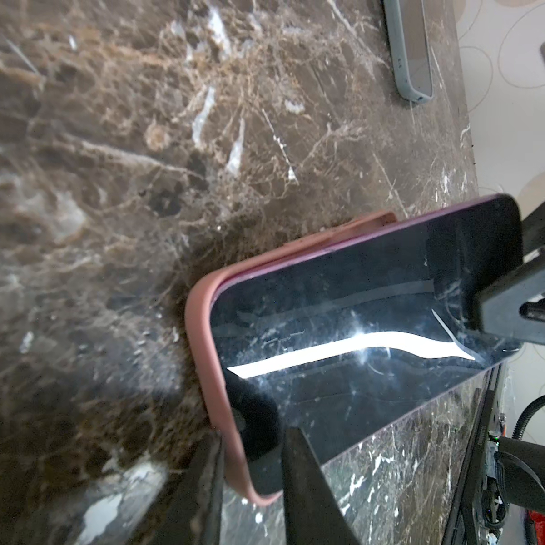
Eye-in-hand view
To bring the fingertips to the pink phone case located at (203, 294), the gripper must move 0.5 inches left, 1.7 inches up and 0.6 inches forward.
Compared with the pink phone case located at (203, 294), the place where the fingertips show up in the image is lower.
